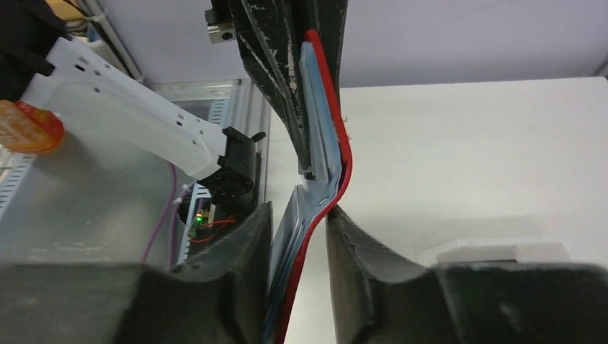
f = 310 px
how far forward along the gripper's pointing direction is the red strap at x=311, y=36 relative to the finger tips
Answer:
Approx. 1.6 inches.
